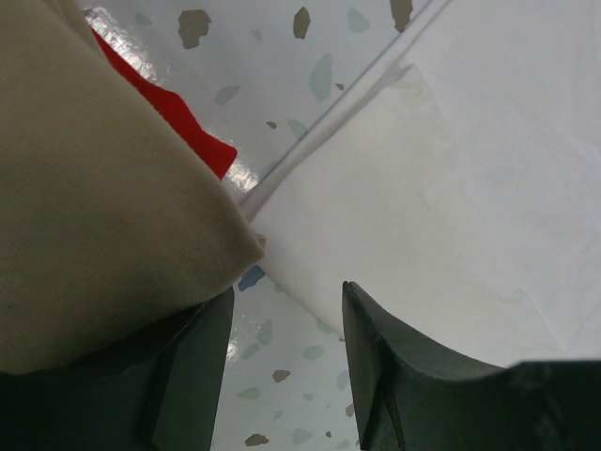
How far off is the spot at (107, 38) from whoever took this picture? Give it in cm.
14.1

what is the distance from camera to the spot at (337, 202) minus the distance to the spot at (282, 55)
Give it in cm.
3.2

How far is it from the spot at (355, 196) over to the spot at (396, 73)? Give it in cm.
7.0

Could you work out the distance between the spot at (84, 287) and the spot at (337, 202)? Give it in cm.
14.1

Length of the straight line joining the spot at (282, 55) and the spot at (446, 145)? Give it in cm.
11.6

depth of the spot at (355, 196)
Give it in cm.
20.7

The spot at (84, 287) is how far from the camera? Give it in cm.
8.2

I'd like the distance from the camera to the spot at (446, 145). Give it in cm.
22.5

